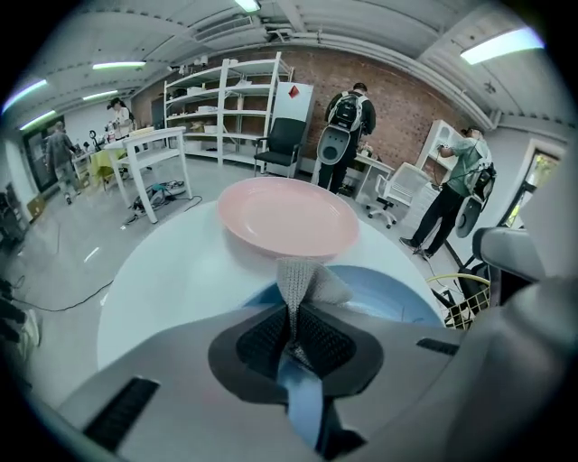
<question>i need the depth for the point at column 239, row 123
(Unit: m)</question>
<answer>2.195 m.</answer>
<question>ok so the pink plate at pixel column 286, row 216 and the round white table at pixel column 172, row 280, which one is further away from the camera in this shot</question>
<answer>The pink plate.</answer>
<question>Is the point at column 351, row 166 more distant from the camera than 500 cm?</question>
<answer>No.</answer>
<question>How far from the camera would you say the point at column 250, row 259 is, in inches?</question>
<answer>6.8 in.</answer>
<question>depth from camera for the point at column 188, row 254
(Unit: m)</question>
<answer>0.159 m.</answer>
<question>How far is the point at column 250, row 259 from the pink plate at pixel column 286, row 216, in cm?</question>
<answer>12.2 cm.</answer>
